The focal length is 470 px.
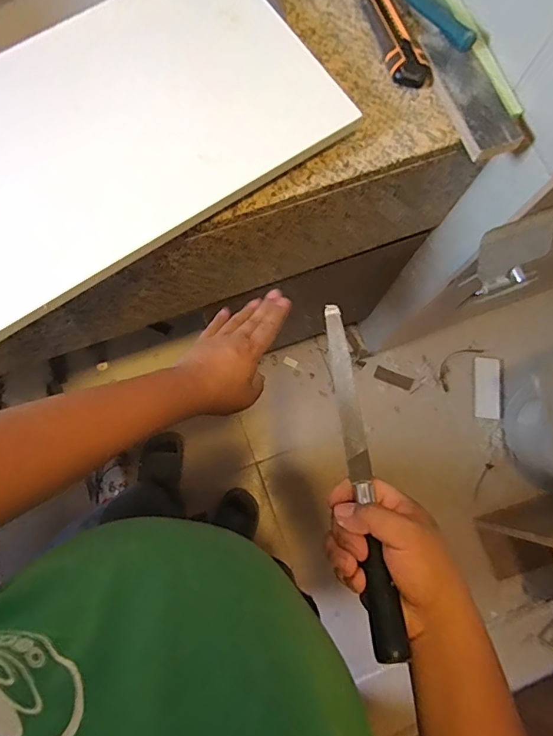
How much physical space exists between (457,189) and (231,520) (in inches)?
38.39

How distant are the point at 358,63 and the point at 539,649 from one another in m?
1.42

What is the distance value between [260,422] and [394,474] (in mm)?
435

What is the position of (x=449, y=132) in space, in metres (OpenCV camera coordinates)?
(0.211, -0.291, 0.581)

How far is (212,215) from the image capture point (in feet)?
1.72

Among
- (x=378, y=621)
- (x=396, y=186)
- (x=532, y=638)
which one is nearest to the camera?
(x=378, y=621)

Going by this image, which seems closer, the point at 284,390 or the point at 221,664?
the point at 221,664

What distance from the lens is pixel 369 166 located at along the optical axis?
56.7 centimetres

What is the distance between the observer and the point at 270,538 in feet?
4.27

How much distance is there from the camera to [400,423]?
1441 millimetres

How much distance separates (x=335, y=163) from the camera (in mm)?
564

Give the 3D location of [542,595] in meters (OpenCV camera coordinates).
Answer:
(0.711, 0.610, 1.301)

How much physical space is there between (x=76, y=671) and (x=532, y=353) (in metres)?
1.47

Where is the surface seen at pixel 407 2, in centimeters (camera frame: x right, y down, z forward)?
(17.1, -48.2, 61.5)

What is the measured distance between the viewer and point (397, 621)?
1.116 ft

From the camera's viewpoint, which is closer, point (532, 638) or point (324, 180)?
point (324, 180)

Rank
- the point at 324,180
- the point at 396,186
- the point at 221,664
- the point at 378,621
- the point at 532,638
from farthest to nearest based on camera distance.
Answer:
the point at 532,638 > the point at 396,186 > the point at 324,180 > the point at 378,621 > the point at 221,664

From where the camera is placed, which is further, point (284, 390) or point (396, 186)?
point (284, 390)

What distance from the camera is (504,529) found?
3.811 ft

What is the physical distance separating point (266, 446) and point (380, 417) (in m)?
0.36

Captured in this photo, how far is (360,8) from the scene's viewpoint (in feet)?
2.01

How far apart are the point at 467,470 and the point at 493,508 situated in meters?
0.12

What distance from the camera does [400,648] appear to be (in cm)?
33.0
